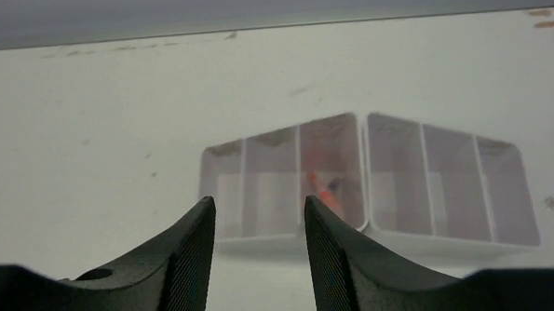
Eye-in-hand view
How far forward is the orange marker at (324, 189), measured from the fingertips along where the gripper points? 3.2 in.
Tell me the sideways offset of the orange marker at (324, 189) relative to the end effector. 1.9 in right.
